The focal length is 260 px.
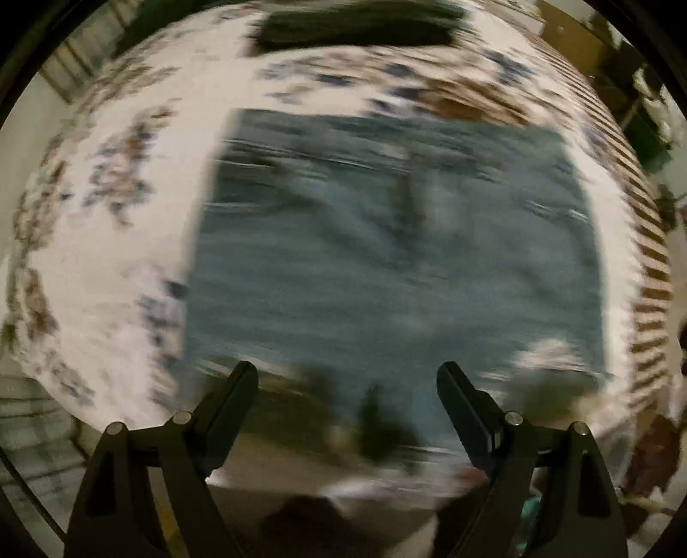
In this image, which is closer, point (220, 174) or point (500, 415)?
point (500, 415)

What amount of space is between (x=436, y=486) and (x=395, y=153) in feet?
0.994

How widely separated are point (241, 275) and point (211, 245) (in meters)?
0.045

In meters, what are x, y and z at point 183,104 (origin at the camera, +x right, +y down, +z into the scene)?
(-0.241, -0.279, 0.264)

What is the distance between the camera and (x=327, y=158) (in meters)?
0.218

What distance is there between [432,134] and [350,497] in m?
0.348

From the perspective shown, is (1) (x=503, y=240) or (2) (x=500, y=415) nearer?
(2) (x=500, y=415)

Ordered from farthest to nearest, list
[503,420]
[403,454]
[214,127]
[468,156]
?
[214,127]
[468,156]
[403,454]
[503,420]

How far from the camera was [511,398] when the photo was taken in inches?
7.15

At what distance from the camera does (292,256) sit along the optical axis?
0.209 m

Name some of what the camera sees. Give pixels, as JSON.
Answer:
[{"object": "white cloth", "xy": [107, 258]}]

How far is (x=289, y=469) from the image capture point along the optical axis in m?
0.187

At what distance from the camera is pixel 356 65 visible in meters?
0.252

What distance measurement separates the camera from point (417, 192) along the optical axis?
207 mm

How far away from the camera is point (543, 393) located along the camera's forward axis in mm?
177

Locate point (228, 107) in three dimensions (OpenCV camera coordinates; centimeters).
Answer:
(-14.7, -23.0, 24.9)

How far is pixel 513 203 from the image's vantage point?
0.658ft

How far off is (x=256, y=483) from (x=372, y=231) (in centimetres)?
25.2
